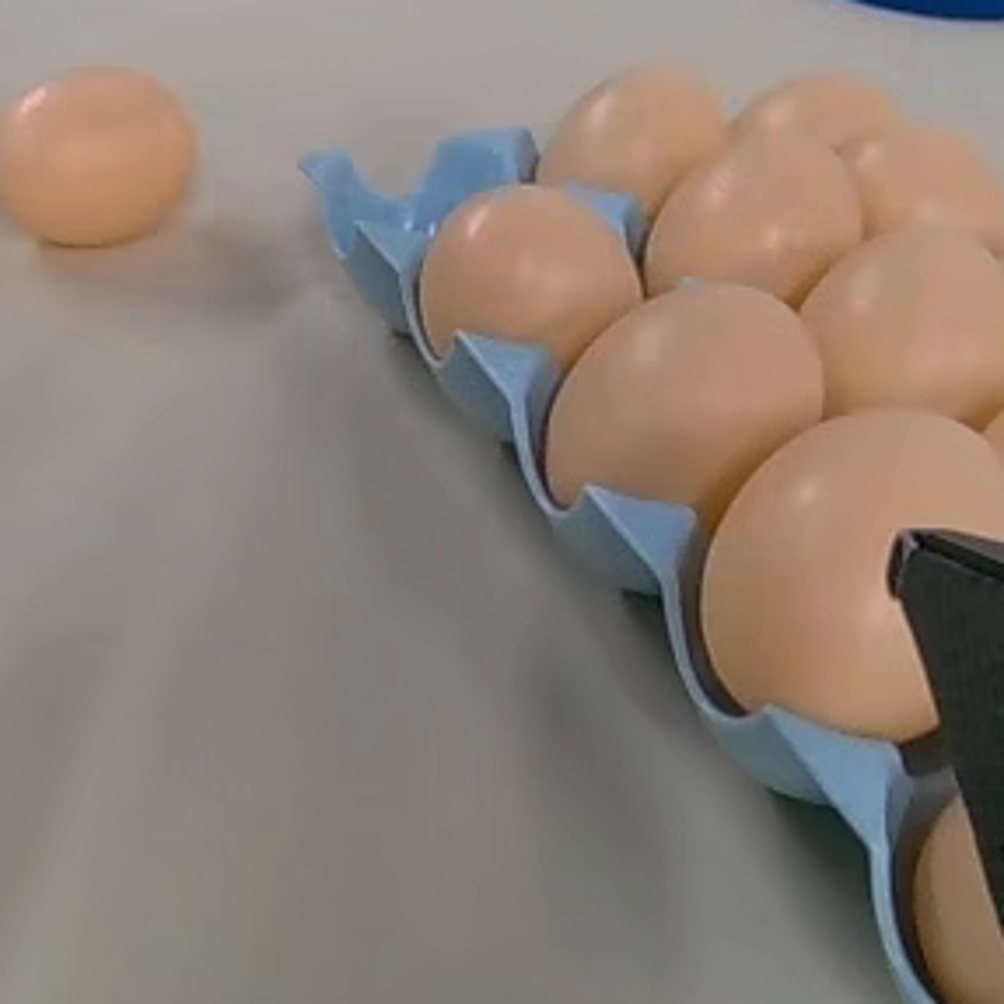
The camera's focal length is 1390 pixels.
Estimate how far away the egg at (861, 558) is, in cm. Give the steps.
True size: about 4.9 cm
Opposite edges: (786, 705), (936, 416)
Apparent size = sqrt((936 - 786)^2 + (705 - 416)^2) = 326 px
Depth = focal length * true size / apparent size = 1390 * 4.9 / 326 = 20.9 cm
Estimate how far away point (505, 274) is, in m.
0.259
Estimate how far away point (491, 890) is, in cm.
19.3
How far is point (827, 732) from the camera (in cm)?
18.6
